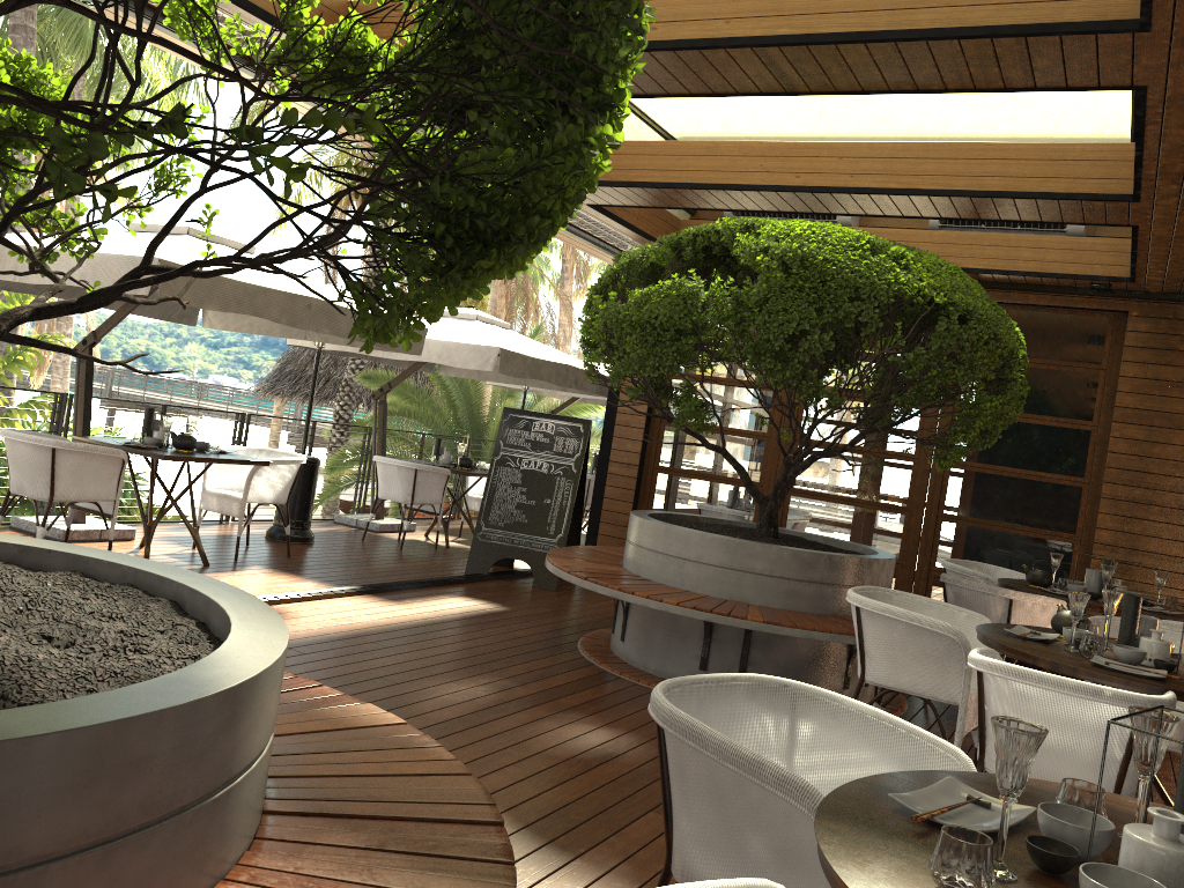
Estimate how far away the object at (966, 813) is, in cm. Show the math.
Edge pixels: (890, 795), (1035, 810)
Actual size ~ 25.5 cm
Size in pixels = sqrt((1035 - 890)**2 + (810 - 795)**2) = 146 px
Focal length ~ 1030 px
Depth = focal length * actual size / size in pixels = 1030 * 25.5 / 146 = 179.9 cm
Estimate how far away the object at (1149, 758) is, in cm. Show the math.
Edge pixels: (1134, 710), (1144, 821)
Actual size ~ 19.5 cm
Size in pixels = sqrt((1144 - 1134)**2 + (821 - 710)**2) = 111 px
Depth = focal length * actual size / size in pixels = 1030 * 19.5 / 111 = 180.9 cm
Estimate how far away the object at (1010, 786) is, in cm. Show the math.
Edge pixels: (1011, 716), (1014, 882)
Actual size ~ 25.2 cm
Size in pixels = sqrt((1014 - 1011)**2 + (882 - 716)**2) = 166 px
Depth = focal length * actual size / size in pixels = 1030 * 25.2 / 166 = 156.4 cm
